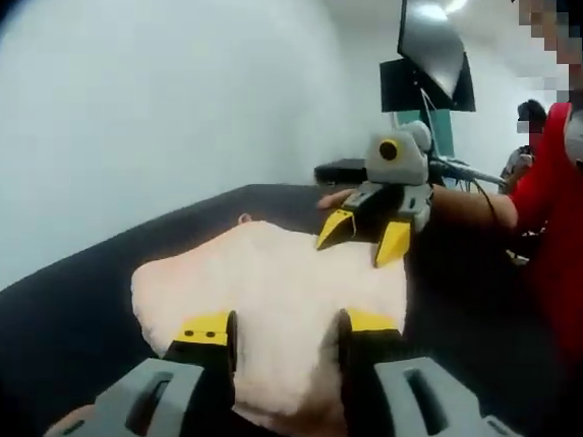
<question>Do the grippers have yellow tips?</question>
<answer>Yes, they do.</answer>
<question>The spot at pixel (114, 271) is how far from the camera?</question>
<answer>Approximately 20.3 cm.</answer>
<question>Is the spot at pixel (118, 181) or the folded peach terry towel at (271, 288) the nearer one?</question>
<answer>The folded peach terry towel at (271, 288).</answer>
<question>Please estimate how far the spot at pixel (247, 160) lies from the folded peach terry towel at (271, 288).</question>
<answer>Approximately 64.7 cm.</answer>
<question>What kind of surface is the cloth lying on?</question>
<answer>A black or very dark tabletop.</answer>
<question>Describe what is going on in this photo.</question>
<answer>A pale peach cloth is spread on a dark surface, with the camera's own gripper jaws reaching over it from the bottom of the view. A second gripper with yellow tips is held over the cloth's far side by a person in red. Behind them are a plain white wall, some dark equipment and another person in the background.</answer>
